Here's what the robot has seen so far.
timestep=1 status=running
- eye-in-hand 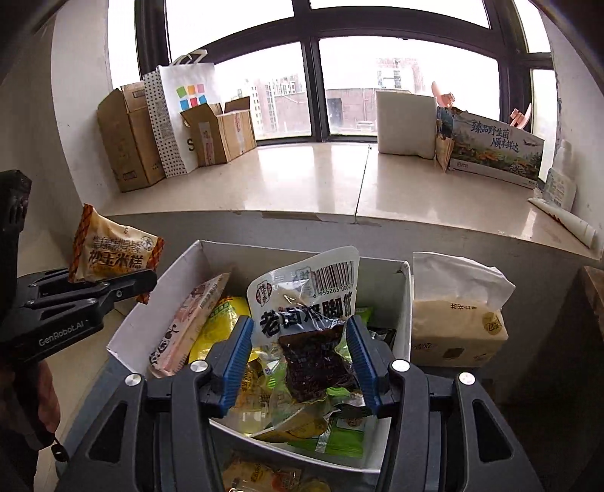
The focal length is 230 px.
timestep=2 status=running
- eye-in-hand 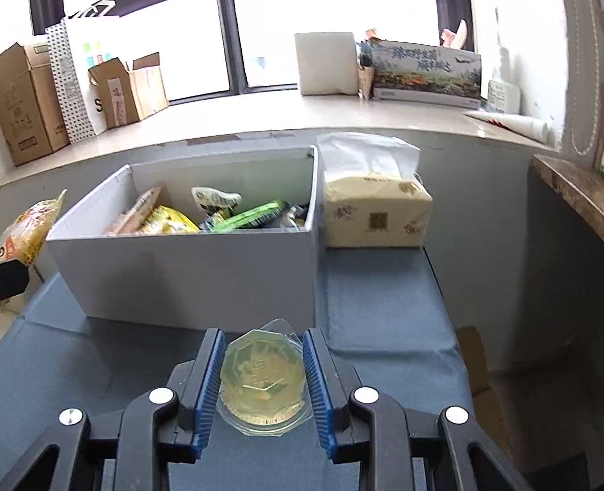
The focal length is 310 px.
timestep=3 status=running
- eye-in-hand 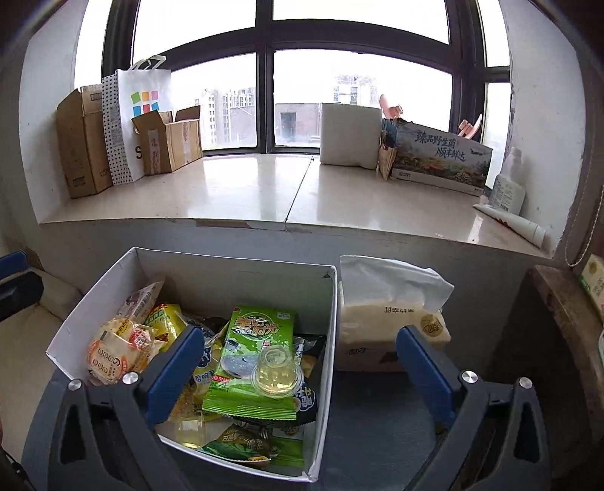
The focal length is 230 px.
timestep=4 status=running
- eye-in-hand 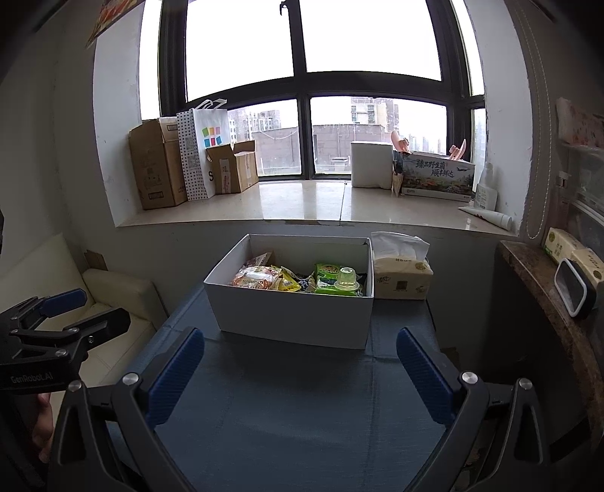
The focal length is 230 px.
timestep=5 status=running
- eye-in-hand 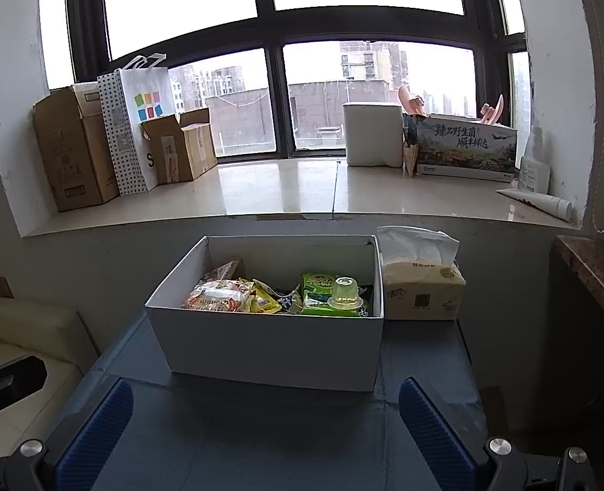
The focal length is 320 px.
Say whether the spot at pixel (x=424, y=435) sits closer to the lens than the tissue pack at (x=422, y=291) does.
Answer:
Yes.
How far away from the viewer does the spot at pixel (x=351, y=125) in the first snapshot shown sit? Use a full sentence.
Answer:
The spot at pixel (x=351, y=125) in the first snapshot shown appears at a camera distance of 28.2 inches.
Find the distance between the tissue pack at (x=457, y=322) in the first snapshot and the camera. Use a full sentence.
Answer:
The tissue pack at (x=457, y=322) in the first snapshot has a depth from the camera of 8.1 inches.
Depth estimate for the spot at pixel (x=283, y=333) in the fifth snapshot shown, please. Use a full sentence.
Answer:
The picture puts the spot at pixel (x=283, y=333) in the fifth snapshot shown at a depth of 13.5 inches.
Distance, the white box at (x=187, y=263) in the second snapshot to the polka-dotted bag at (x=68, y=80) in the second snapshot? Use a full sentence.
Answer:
Measured in 3D, the distance from the white box at (x=187, y=263) in the second snapshot to the polka-dotted bag at (x=68, y=80) in the second snapshot is 32.4 inches.
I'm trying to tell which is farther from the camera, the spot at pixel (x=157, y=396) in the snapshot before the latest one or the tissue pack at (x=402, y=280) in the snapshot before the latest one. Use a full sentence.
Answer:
Between the spot at pixel (x=157, y=396) in the snapshot before the latest one and the tissue pack at (x=402, y=280) in the snapshot before the latest one, the greater distance from the camera belongs to the tissue pack at (x=402, y=280) in the snapshot before the latest one.
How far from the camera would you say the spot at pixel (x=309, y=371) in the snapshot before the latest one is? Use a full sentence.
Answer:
The picture puts the spot at pixel (x=309, y=371) in the snapshot before the latest one at a depth of 13.9 inches.
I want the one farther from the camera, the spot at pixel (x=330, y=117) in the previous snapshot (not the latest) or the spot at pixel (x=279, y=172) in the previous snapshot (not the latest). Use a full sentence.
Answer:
In terms of distance to the camera, between the spot at pixel (x=330, y=117) in the previous snapshot (not the latest) and the spot at pixel (x=279, y=172) in the previous snapshot (not the latest) the larger belongs to the spot at pixel (x=279, y=172) in the previous snapshot (not the latest).
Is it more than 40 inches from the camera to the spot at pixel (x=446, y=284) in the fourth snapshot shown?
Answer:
No.
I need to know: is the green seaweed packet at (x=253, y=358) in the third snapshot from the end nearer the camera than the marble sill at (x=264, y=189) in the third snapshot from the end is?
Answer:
Yes.
